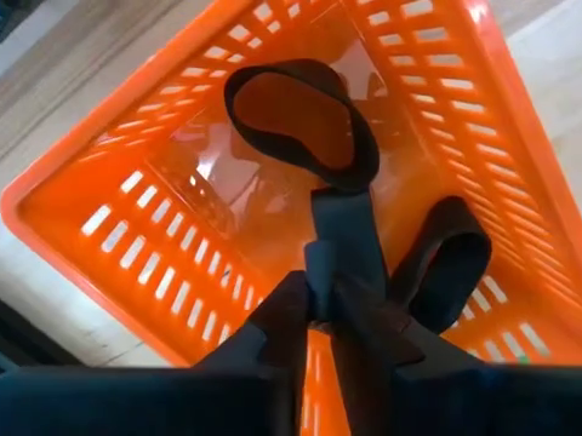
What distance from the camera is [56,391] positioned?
0.034 metres

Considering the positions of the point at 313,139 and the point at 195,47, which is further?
the point at 313,139

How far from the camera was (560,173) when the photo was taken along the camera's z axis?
0.298ft

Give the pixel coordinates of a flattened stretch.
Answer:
(337, 262)

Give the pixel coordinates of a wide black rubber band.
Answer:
(295, 115)

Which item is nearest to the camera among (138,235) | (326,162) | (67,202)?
(67,202)

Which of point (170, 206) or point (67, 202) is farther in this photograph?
point (170, 206)

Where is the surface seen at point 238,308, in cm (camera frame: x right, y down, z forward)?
(-2.0, 3.4, 14.7)

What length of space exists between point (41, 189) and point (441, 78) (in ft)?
0.338

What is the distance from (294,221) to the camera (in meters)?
0.156

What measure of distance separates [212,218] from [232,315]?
0.038 meters

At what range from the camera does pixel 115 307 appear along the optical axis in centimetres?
10.4

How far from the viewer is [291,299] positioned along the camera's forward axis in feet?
0.277

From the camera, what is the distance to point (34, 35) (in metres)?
0.126

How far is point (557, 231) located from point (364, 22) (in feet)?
0.266

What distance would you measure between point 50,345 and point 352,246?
149 millimetres

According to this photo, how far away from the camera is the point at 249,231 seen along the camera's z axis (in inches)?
6.19

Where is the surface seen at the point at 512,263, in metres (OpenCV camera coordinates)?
(0.085, 0.018, 0.152)

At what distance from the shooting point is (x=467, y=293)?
151mm
